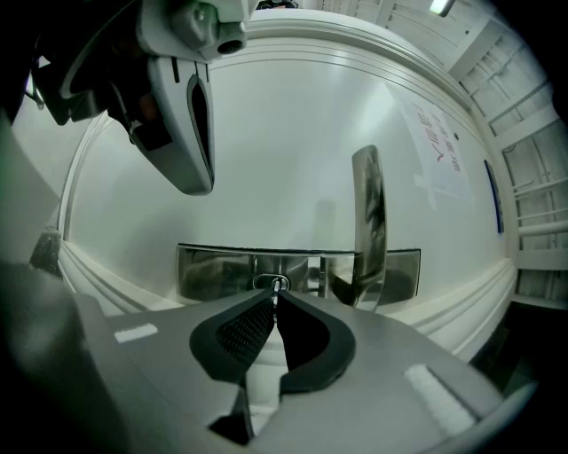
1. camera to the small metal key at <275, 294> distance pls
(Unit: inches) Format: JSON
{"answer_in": 3.8}
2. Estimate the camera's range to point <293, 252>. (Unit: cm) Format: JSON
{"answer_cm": 14.4}
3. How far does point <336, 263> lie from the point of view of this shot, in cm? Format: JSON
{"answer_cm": 12.8}
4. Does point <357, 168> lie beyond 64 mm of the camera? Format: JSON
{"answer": true}
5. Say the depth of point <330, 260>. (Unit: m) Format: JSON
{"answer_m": 0.130}
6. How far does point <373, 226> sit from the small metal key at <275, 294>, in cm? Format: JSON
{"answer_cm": 8.8}
